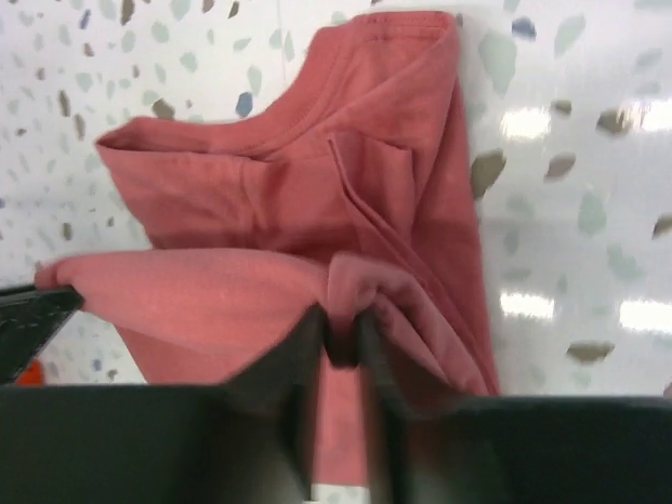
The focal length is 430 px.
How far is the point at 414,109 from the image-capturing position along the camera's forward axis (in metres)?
0.197

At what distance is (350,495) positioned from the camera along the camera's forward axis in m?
0.302

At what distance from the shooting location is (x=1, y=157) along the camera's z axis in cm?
40.7

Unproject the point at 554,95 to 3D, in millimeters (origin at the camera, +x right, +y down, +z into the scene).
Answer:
(95, -68, 183)

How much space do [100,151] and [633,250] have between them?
32.2cm

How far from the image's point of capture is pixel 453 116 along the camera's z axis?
19.9 centimetres

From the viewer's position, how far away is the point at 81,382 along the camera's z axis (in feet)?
1.460

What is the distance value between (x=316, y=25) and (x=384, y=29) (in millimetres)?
42

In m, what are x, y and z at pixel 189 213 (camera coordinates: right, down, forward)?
(-0.097, -0.025, 0.285)

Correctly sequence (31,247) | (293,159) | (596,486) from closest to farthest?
(596,486), (293,159), (31,247)

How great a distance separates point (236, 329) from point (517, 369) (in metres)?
0.146

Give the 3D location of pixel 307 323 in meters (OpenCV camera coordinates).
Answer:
(-0.008, 0.020, 0.120)

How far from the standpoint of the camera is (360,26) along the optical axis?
20.9 cm

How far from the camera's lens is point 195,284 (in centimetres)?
19.8

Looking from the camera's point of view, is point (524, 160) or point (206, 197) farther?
point (206, 197)

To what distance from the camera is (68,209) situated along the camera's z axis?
377 mm

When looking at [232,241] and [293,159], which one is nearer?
[293,159]

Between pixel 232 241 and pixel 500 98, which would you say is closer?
pixel 500 98

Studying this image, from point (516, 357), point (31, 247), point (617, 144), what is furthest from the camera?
point (31, 247)

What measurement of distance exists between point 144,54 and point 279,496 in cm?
30.0

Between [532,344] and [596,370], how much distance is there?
0.031 m

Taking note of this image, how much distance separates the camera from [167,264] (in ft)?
0.690

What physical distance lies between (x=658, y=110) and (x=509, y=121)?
5.6 centimetres
